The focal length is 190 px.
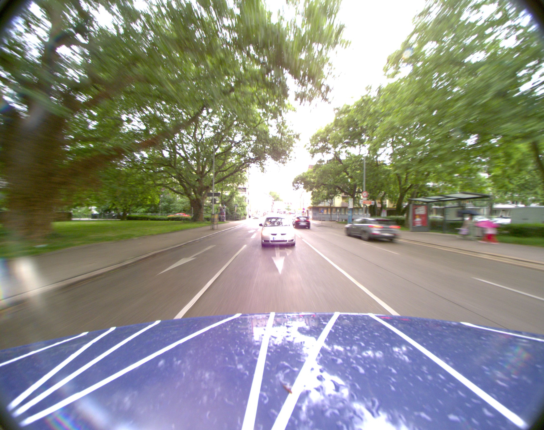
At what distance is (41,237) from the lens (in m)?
7.83

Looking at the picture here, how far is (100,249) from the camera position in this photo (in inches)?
326

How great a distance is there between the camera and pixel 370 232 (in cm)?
1093

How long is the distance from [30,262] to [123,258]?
2.39 metres

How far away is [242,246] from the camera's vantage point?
10273 mm

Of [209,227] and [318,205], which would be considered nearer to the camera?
[209,227]

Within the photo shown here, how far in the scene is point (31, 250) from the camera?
267 inches

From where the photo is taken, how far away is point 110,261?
21.7ft

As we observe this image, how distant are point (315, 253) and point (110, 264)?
7.34 meters

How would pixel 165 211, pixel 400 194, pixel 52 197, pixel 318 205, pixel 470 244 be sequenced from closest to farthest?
pixel 52 197
pixel 470 244
pixel 400 194
pixel 165 211
pixel 318 205

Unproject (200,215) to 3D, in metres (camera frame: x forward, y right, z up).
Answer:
(25.66, -9.68, 0.15)

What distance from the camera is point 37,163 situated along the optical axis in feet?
25.0

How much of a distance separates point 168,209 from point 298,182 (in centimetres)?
3060

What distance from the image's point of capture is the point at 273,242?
8706 millimetres

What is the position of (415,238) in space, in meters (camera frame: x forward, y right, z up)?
(12.69, 9.43, -1.40)

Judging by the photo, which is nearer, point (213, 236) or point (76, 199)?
point (76, 199)

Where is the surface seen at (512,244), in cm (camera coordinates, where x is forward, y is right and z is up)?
(932, 1169, -134)

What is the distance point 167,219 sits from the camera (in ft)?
114

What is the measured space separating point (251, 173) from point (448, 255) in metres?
28.9

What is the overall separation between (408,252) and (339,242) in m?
3.46

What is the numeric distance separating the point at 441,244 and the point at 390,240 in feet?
9.43

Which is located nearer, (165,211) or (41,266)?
(41,266)

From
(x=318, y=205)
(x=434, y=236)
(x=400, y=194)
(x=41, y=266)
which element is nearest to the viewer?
(x=41, y=266)
